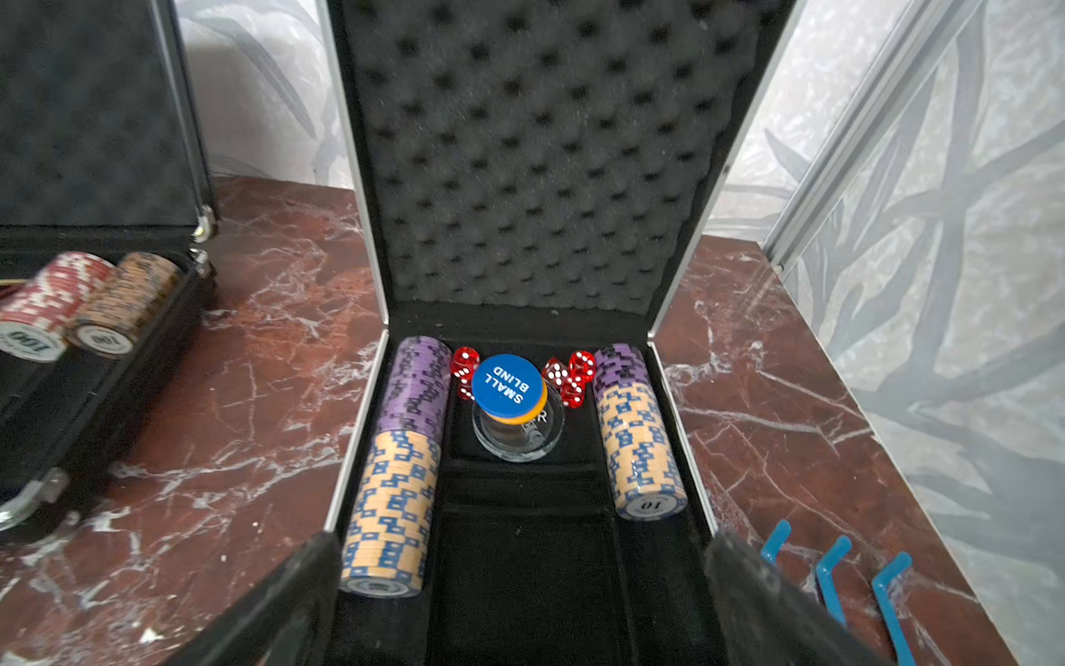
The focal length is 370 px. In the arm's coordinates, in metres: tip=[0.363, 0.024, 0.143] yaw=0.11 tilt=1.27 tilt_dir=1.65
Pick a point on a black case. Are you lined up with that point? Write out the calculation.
Black case: pixel (105, 181)
Where the gripper would land, going straight down: (498, 647)
Error right in the image ≈ -0.337 m
Error up in the image ≈ 0.264 m
Image right, in the arm's axes = (cos(yaw), sin(yaw)) = (cos(0.11), sin(0.11)) = (0.994, 0.110)
Image up, in the arm's axes = (-sin(yaw), cos(yaw)) = (-0.110, 0.994)
Move = error right * image right + error up * image up = -0.337 * (0.994, 0.110) + 0.264 * (-0.110, 0.994) = (-0.364, 0.225) m
Target = tip + move = (0.363, 0.024) + (-0.364, 0.225) = (-0.001, 0.249) m
Length of the move = sqrt((-0.364)^2 + 0.225^2) = 0.428 m
Lined up (within 0.02 m)? 0.428 >= 0.02, so no
